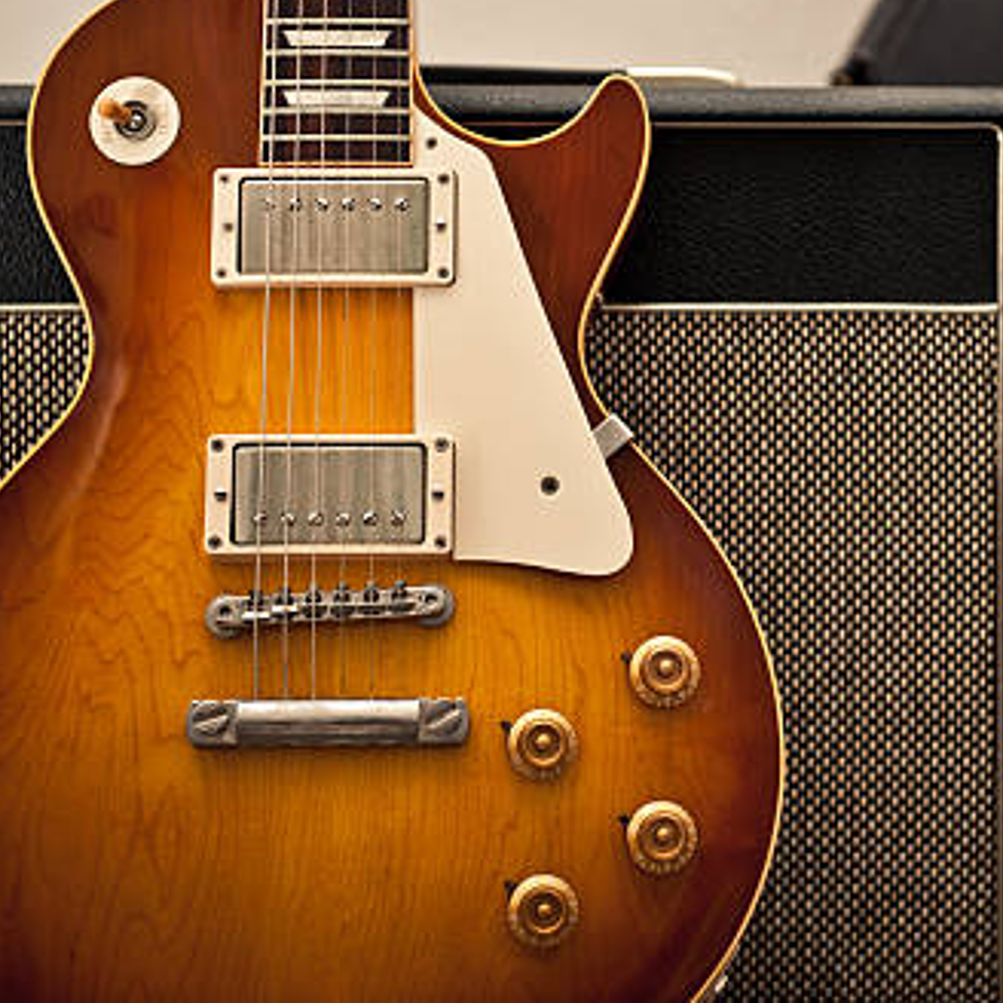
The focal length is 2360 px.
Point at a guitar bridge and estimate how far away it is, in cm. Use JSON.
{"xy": [328, 606], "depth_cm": 86.3}
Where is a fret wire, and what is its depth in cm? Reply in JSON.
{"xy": [337, 108], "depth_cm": 88.8}
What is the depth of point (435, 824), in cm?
85.6
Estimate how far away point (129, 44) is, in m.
0.879
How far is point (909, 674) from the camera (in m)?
0.945
